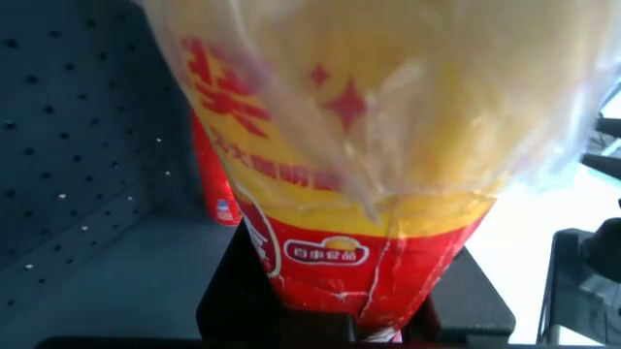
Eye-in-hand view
Please tell me the depth of the point at (x=212, y=223) as seen from the camera. Use inches. No need to be exact.
15 inches

How far away from the viewer does the point at (x=196, y=281) sit? Use inches. No need to be exact.
13 inches

What distance is there between the point at (x=196, y=281) and the point at (x=212, y=223)? Use inches. No need to be exact.
3 inches

